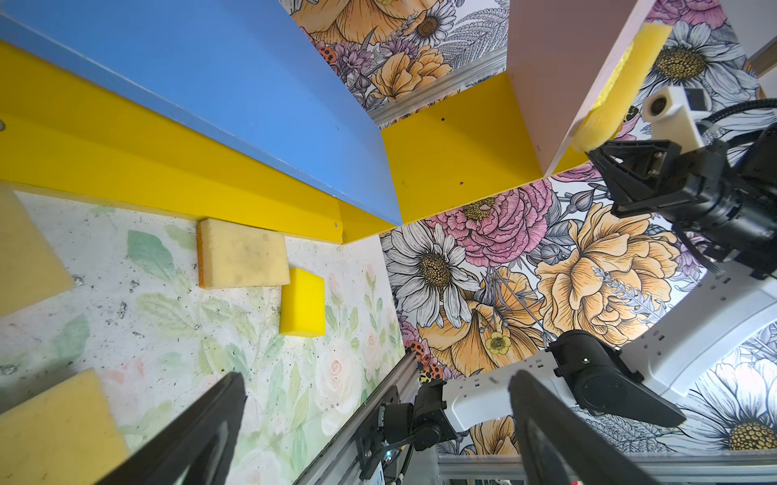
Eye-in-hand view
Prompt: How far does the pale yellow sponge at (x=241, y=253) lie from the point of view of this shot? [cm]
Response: 31.7

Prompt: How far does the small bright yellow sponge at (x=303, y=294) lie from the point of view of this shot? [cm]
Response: 39.4

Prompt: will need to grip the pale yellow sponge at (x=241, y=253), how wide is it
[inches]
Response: 2.7

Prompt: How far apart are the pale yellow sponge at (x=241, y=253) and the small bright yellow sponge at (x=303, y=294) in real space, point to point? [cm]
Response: 11.0

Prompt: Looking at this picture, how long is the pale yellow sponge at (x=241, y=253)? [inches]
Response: 4.4

